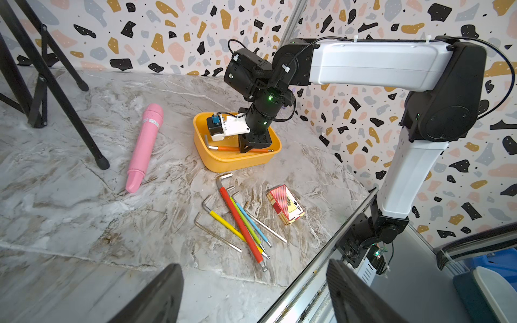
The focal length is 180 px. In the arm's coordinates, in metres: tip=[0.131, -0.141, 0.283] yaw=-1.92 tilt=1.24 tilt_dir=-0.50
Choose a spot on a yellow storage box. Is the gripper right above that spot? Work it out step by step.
Yellow storage box: pixel (223, 165)
Where the gripper would land: (185, 317)
Gap right in the picture ≈ 0.016 m
Gap up in the picture ≈ 0.277 m
Picture right, in the arm's axes = (cos(yaw), sin(yaw)) = (cos(-1.92), sin(-1.92)) = (-0.342, -0.940)
Picture up, in the arm's axes = (-sin(yaw), cos(yaw)) = (0.940, -0.342)
Move = gap right · picture right + gap up · picture up = 0.016 · (-0.342, -0.940) + 0.277 · (0.940, -0.342) = (0.255, -0.110) m
New position = tip + move = (0.131, -0.141) + (0.255, -0.110) = (0.386, -0.251) m
Distance to move = √(0.255² + (-0.110)²) = 0.278 m
Lined up (within 0.02 m)? 0.278 ≥ 0.02, so no
